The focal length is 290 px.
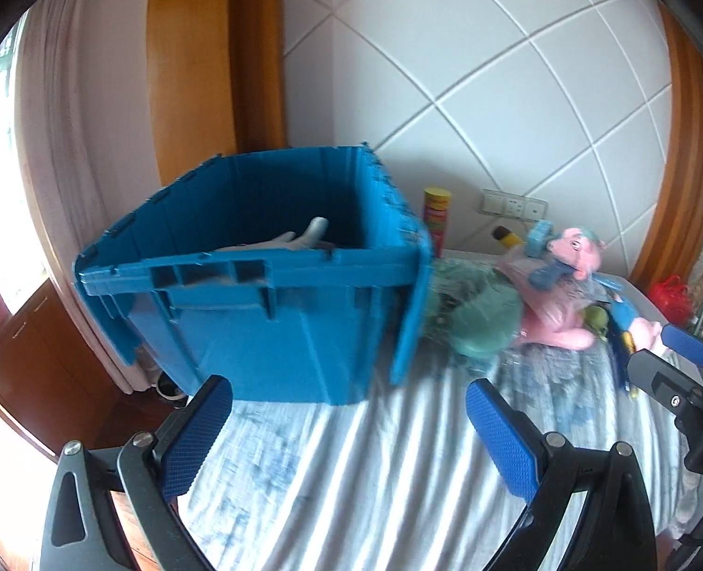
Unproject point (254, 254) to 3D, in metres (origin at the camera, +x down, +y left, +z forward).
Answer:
(-0.027, 0.083, 0.236)

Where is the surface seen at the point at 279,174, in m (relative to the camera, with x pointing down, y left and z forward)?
(-0.301, 0.194, 0.719)

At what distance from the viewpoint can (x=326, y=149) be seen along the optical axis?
2.270 ft

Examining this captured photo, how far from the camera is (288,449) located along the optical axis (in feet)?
1.211

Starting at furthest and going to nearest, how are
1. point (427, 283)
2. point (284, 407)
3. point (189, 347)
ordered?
point (284, 407) > point (189, 347) > point (427, 283)

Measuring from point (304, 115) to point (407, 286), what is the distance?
28.90 inches

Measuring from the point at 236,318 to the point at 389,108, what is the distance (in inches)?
29.30

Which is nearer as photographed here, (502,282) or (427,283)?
(427,283)

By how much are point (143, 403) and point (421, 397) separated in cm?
147.7

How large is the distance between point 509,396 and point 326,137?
2.713ft

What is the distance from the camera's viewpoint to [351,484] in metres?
0.326

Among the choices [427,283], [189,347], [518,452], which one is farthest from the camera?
[189,347]

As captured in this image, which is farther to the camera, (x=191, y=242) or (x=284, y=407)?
(x=191, y=242)

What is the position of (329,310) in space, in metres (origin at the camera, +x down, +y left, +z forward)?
(0.025, 0.022, 0.285)

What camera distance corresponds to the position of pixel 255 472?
1.093 ft

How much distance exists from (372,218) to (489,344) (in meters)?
0.285

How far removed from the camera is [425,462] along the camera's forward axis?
1.150 ft

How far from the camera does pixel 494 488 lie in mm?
302

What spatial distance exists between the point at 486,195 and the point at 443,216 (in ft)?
0.930

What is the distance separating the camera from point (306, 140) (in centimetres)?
80.3

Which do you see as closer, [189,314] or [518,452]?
[518,452]

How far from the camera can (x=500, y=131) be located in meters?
0.708

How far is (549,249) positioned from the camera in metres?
0.510
